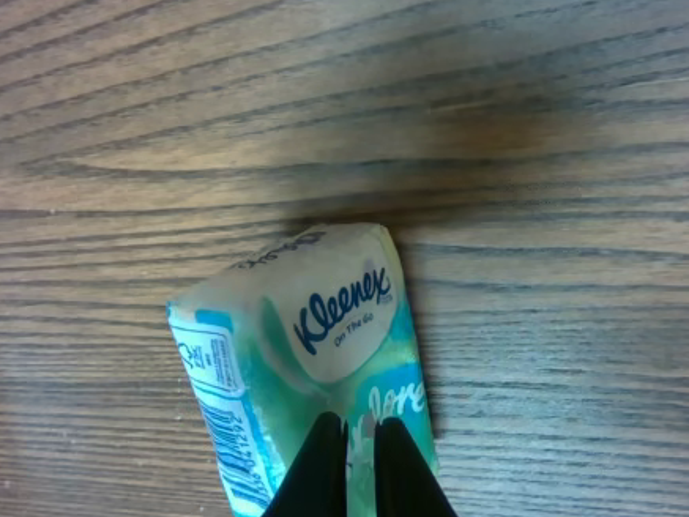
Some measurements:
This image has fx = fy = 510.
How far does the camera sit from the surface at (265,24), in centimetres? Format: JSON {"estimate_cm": 12.4}
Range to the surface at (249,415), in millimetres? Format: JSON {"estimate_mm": 90}
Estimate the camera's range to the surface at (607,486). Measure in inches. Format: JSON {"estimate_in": 5.5}
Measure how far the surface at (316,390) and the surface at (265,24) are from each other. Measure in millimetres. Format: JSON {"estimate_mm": 87}
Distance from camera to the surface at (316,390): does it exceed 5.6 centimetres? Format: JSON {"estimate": true}
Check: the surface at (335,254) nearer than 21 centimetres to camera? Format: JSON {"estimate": true}
